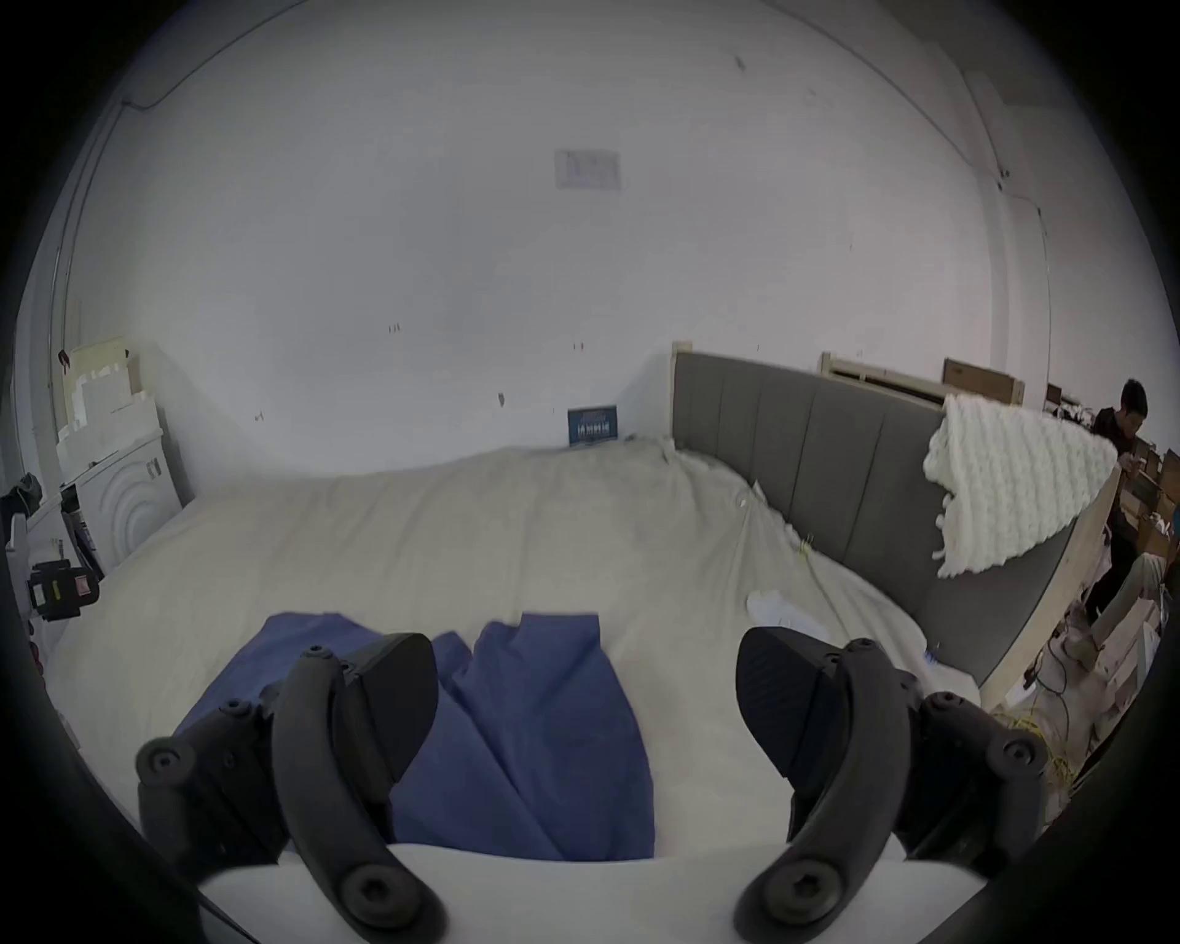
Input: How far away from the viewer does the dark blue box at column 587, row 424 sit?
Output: 123.1 cm
